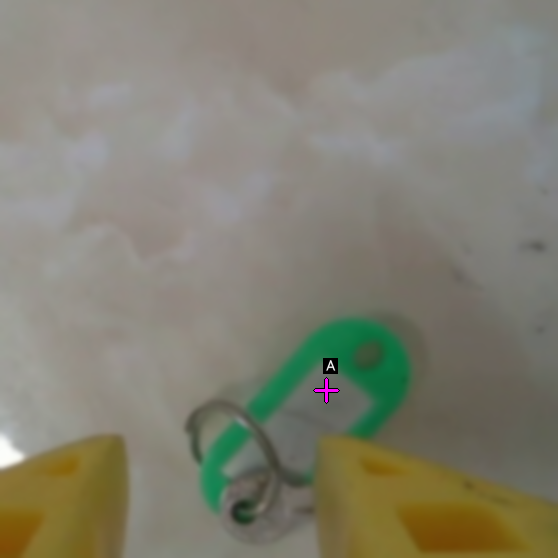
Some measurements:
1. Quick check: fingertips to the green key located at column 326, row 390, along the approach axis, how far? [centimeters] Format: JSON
{"result_cm": 2.4}
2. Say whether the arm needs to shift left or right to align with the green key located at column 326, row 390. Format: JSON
{"result": "right"}
